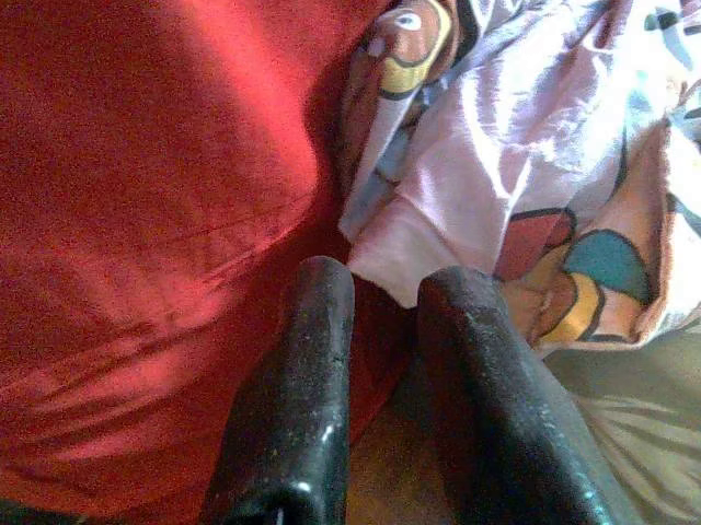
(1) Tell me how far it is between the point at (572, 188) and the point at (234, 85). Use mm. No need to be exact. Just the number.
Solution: 181
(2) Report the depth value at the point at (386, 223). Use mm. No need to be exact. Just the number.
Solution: 229
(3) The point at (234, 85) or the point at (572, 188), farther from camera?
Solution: point at (572, 188)
